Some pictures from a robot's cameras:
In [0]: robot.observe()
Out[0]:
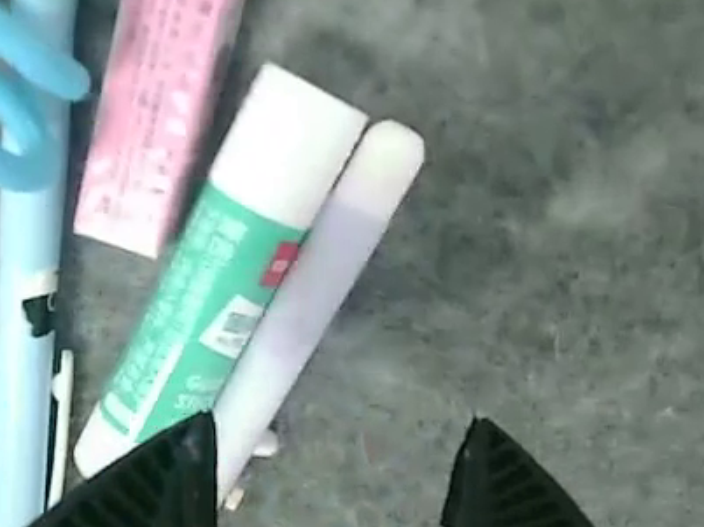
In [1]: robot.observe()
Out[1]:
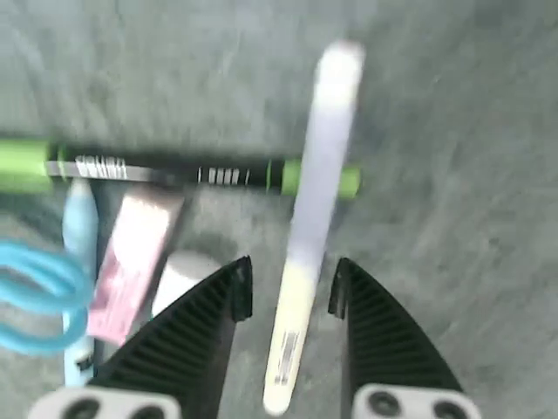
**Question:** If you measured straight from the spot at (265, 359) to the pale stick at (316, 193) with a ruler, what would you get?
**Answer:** 8.5 cm

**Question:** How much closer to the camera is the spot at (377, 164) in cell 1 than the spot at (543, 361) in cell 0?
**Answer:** 2.9 cm

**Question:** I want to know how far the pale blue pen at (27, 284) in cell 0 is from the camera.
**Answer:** 15.2 cm

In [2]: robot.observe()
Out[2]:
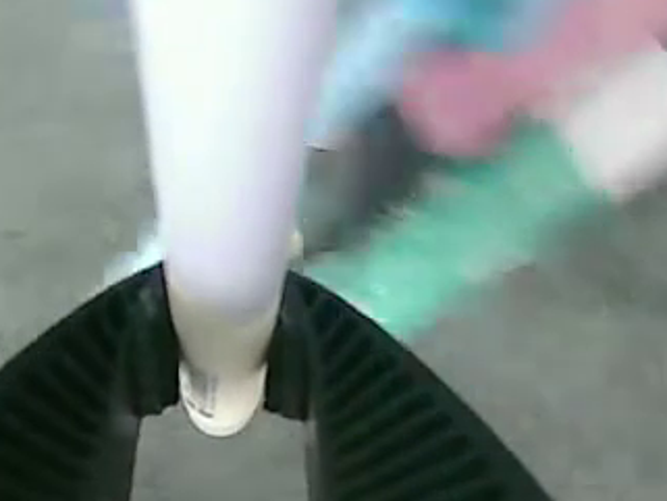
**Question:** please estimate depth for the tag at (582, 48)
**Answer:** 16.7 cm

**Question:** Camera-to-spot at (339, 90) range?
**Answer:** 16.9 cm

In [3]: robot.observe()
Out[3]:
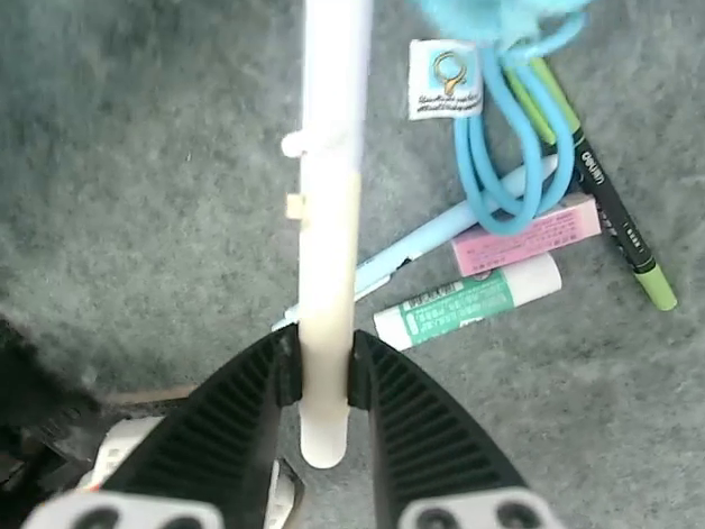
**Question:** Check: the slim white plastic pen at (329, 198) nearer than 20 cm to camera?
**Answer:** yep

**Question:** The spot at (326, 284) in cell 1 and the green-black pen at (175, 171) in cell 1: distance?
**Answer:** 7.4 cm

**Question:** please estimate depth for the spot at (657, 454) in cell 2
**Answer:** 21.0 cm

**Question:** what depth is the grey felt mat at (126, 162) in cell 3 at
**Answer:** 23.0 cm

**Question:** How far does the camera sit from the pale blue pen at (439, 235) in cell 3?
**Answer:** 22.6 cm

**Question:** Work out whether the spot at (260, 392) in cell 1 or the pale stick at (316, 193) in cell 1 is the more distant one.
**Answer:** the spot at (260, 392) in cell 1

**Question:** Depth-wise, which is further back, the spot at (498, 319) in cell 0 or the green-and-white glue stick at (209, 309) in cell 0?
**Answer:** the spot at (498, 319) in cell 0

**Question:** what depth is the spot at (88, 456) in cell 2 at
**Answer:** 9.7 cm

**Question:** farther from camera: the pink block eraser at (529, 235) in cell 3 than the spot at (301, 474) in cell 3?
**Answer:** nope

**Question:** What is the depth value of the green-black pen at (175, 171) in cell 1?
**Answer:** 14.3 cm

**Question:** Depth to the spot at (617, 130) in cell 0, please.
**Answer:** 16.2 cm

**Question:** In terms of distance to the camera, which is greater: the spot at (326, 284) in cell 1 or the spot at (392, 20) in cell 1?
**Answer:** the spot at (326, 284) in cell 1

